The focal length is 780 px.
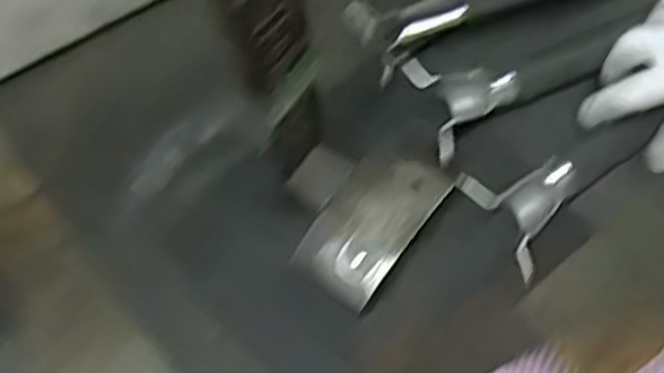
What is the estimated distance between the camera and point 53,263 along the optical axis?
48.2 centimetres

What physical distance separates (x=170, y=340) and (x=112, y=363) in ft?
0.122

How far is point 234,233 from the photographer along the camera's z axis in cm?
50.9

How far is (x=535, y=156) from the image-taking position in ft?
1.642

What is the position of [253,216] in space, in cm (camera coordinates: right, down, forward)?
(-5.1, 1.9, 51.5)

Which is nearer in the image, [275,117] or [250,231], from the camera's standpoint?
[275,117]

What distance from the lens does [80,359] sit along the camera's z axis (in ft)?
1.575

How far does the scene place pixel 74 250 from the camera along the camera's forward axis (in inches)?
19.09

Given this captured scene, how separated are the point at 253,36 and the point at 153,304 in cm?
23.9

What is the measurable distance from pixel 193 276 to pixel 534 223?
21.3 cm

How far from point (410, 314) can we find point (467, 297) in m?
0.036

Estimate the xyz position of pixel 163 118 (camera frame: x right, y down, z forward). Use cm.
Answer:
(-11.5, -4.6, 54.5)

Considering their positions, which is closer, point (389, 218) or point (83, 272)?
point (389, 218)

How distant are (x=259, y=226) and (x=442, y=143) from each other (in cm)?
13.4

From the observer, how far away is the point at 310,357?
47.6cm

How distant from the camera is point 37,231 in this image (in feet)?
1.718

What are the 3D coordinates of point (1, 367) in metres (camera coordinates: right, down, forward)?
(-0.197, 0.108, 0.474)

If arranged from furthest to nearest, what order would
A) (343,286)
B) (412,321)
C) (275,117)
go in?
(412,321)
(343,286)
(275,117)

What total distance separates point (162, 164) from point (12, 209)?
10.3 cm

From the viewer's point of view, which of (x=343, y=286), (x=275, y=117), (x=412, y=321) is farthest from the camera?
(x=412, y=321)

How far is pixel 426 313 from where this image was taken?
475mm

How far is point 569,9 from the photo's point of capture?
52.2 centimetres

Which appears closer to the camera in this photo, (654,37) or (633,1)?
(654,37)
